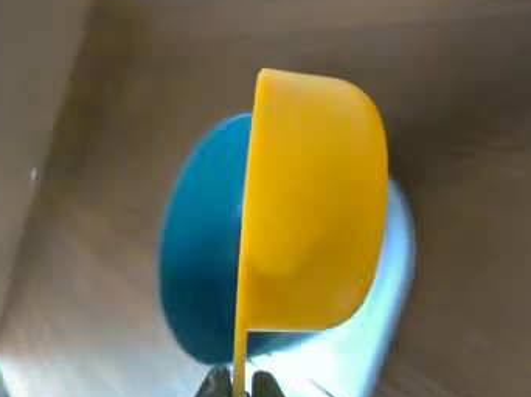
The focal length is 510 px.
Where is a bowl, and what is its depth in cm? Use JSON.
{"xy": [197, 265], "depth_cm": 40.1}
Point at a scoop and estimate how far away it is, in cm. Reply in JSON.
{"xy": [306, 196], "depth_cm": 10.5}
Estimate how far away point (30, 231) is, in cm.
100.9
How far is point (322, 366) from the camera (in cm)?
34.9
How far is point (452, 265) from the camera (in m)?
0.315
